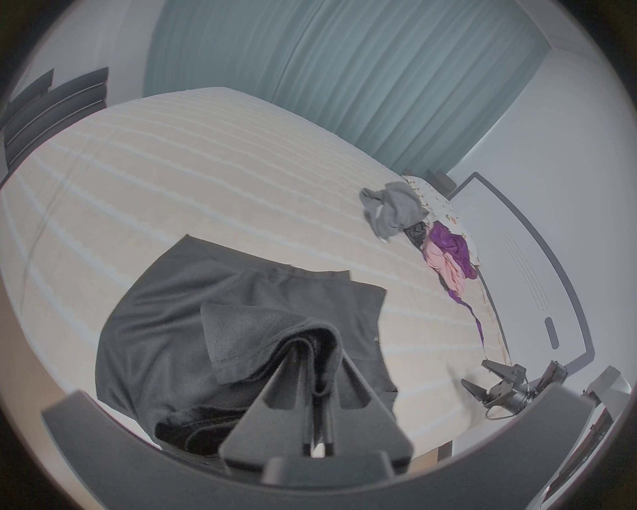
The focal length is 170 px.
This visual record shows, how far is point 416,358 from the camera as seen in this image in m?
0.269

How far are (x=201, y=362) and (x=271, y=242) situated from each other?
7.48 inches

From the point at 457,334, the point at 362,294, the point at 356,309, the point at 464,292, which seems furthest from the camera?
the point at 464,292

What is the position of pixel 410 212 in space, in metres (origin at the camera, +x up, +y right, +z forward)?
(0.127, 0.274, 0.465)

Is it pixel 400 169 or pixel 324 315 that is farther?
pixel 400 169

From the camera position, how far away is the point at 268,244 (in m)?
0.264

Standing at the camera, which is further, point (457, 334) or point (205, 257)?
point (457, 334)

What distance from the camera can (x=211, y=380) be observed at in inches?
4.51

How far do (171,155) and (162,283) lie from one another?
0.988 feet

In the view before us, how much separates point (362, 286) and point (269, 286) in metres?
0.159

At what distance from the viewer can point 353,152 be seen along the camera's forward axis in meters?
0.907

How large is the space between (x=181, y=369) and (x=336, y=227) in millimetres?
350

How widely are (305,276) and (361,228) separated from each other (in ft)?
0.784

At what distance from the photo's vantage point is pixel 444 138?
1125 mm

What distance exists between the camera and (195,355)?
12.2cm

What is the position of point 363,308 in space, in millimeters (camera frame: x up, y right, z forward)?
(-86, 73, 265)

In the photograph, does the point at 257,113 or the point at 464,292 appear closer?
the point at 464,292

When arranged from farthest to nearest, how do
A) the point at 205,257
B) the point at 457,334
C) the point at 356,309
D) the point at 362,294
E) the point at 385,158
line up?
the point at 385,158, the point at 457,334, the point at 362,294, the point at 356,309, the point at 205,257

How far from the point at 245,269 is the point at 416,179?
1339mm

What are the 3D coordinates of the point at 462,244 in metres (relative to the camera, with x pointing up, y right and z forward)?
(0.036, 0.488, 0.472)

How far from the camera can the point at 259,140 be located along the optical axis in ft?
1.506

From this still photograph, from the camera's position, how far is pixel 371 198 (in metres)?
0.528

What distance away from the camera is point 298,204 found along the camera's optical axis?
35.8cm
